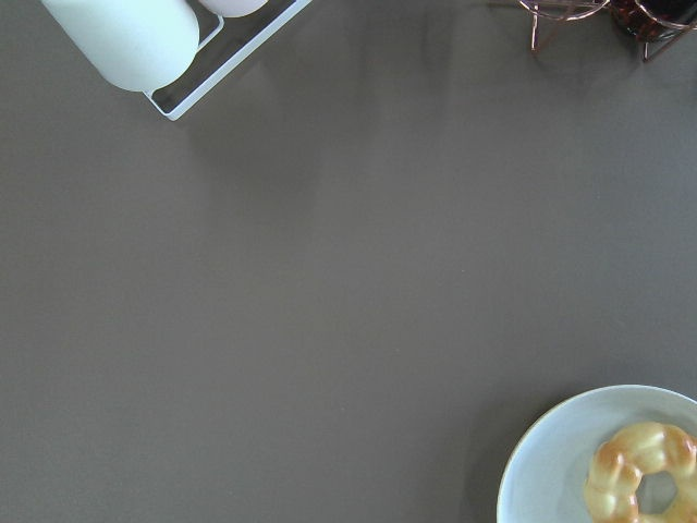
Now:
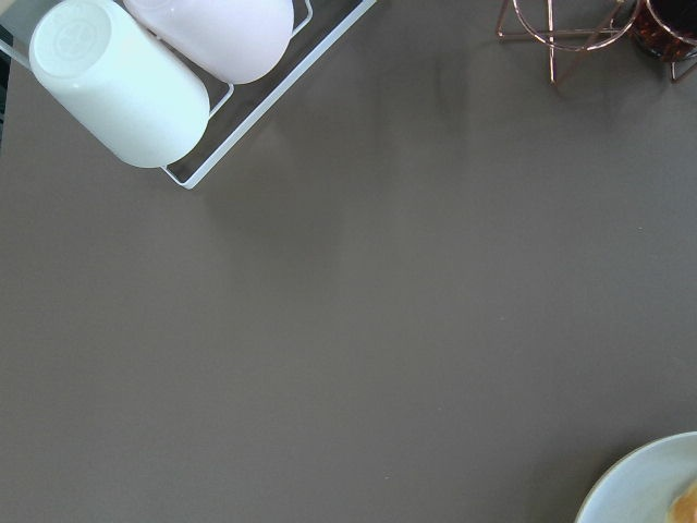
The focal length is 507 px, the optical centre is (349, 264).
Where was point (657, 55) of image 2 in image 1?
[632, 33]
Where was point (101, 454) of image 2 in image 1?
[70, 371]
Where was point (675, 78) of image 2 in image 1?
[647, 58]
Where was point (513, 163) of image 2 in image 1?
[488, 125]
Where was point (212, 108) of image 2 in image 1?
[201, 40]
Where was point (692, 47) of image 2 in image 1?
[664, 29]
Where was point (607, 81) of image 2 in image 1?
[583, 54]
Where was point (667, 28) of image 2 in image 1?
[643, 8]
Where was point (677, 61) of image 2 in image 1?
[651, 41]
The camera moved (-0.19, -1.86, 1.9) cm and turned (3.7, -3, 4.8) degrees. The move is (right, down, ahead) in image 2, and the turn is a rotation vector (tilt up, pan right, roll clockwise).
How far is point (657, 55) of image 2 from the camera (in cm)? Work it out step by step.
Same point in image 1: (632, 33)
Lens distortion: small
Corrected for the turn = (632, 33) rotated by (-3.7, 3, -4.8) degrees = (640, 42)
Parallax in x = 640 - 657 = -17 px
Pixels from centre = 640 - 349 = 291 px
Depth = (focal length × move right - pixels from centre × move ahead) / parallax = (507 × (-0.19) - 291 × 1.9) / (-17) = (-96.33 - 552.9) / (-17) = -649.23 / (-17) = 38.2 cm
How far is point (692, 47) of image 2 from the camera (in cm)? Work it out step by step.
Same point in image 1: (664, 29)
Lens distortion: small
Corrected for the turn = (664, 29) rotated by (-3.7, 3, -4.8) degrees = (672, 34)
Parallax in x = 672 - 692 = -20 px
Pixels from centre = 672 - 349 = 323 px
Depth = (focal length × move right - pixels from centre × move ahead) / parallax = (507 × (-0.19) - 323 × 1.9) / (-20) = (-96.33 - 613.7) / (-20) = -710.03 / (-20) = 35.5 cm
